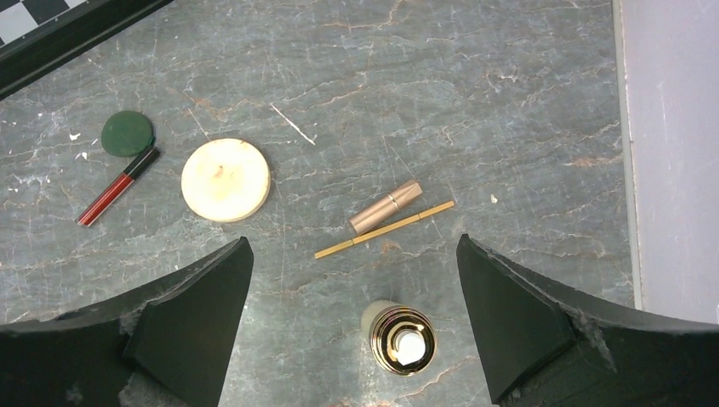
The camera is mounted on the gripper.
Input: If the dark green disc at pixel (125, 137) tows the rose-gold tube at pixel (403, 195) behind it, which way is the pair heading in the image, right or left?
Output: left
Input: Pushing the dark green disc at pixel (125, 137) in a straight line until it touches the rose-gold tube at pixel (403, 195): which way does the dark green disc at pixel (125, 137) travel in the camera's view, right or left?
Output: right
